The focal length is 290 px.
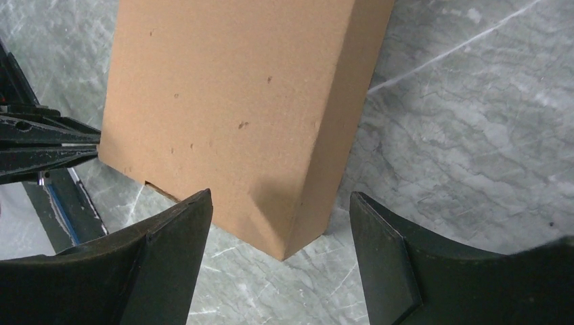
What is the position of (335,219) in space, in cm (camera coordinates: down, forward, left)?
(4.2, 21.1, -3.1)

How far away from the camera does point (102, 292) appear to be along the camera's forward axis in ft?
0.21

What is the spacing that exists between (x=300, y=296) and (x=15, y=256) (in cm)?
51.0

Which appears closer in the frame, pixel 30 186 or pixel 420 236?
pixel 420 236

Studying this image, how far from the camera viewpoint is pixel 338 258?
0.21 meters

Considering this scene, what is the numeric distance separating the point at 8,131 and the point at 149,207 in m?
0.13

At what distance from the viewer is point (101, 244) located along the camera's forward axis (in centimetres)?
7.9

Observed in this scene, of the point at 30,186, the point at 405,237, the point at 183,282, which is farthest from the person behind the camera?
the point at 30,186

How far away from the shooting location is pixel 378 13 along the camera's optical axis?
0.17 metres

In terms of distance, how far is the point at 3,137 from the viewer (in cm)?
23.0

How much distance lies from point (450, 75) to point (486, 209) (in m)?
0.08

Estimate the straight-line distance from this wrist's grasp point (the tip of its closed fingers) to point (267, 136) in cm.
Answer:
3.5

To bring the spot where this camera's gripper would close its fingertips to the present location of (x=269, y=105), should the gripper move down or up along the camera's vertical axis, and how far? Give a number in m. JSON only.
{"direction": "up", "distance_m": 0.049}

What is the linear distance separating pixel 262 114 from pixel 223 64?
40 mm

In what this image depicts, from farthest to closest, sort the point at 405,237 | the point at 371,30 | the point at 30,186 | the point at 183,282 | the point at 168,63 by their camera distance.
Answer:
the point at 30,186
the point at 168,63
the point at 371,30
the point at 183,282
the point at 405,237

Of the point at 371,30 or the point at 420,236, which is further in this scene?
the point at 371,30

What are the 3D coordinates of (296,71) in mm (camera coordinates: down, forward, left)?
(-46, 151, -2)

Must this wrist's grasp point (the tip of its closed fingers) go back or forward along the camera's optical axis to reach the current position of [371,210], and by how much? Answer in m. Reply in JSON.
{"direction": "back", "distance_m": 0.039}

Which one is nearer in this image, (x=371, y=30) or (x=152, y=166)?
(x=371, y=30)

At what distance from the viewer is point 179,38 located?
0.19 metres

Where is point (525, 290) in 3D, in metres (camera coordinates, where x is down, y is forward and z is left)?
(0.019, 0.042, -0.034)

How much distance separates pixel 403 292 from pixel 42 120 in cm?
34.0

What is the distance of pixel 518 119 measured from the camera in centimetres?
15.8

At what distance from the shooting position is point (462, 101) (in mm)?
170

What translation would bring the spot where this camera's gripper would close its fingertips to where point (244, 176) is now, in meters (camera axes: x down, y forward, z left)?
(-0.010, 0.020, 0.022)

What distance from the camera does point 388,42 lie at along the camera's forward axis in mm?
187

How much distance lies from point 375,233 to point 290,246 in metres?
0.07
